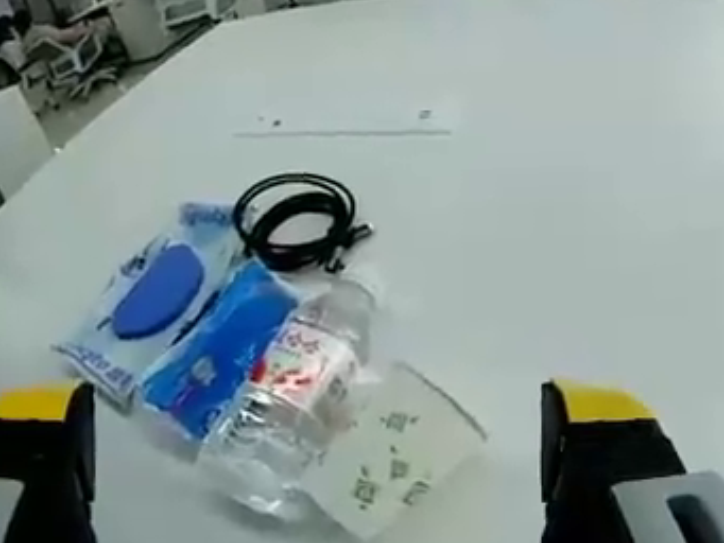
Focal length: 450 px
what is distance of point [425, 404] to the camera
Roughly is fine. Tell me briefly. Looks like 0.22 meters.
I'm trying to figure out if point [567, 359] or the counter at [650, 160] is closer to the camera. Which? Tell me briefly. Point [567, 359] is closer to the camera.
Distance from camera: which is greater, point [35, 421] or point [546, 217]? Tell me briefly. Point [546, 217], by depth.
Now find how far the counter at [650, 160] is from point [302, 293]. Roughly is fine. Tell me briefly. approx 0.37 meters
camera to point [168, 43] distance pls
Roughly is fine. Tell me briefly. Depth: 3.51 meters.
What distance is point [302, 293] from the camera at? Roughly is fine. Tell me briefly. Close to 0.37 meters.
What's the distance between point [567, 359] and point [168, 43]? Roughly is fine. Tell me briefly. ~4.33 meters
